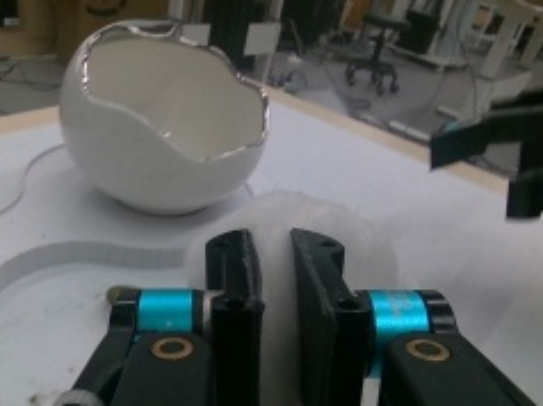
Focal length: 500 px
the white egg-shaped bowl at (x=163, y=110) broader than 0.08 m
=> Yes
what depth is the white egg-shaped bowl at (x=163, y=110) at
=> That's 0.369 m.
